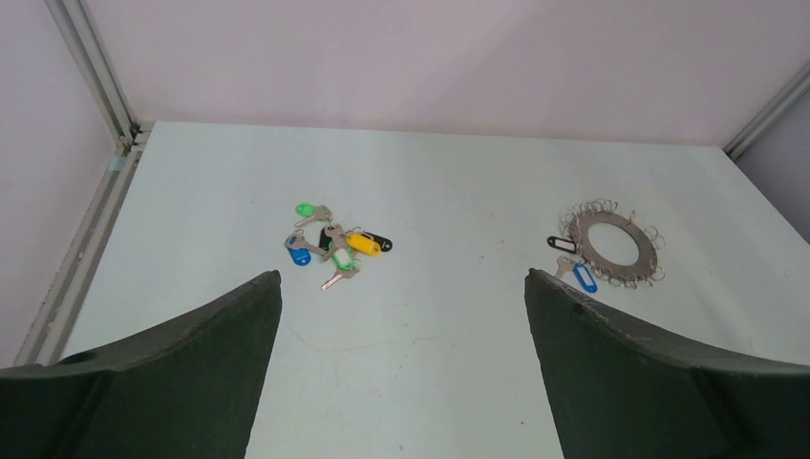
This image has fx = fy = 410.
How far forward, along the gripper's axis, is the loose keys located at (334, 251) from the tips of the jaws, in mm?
247 millimeters.

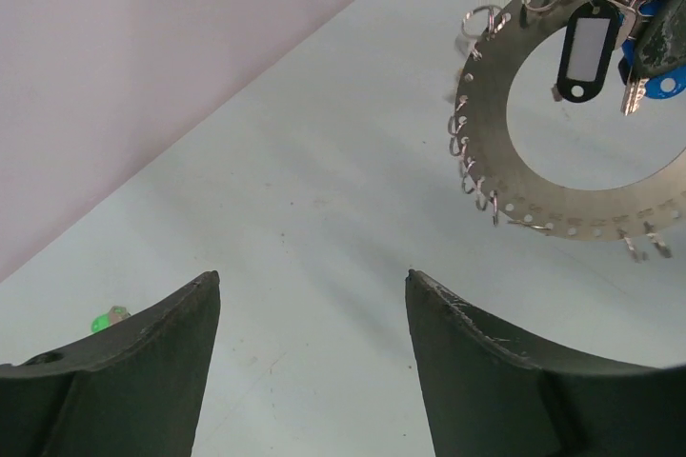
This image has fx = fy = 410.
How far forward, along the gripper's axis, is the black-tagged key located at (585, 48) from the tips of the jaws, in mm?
112 millimeters.

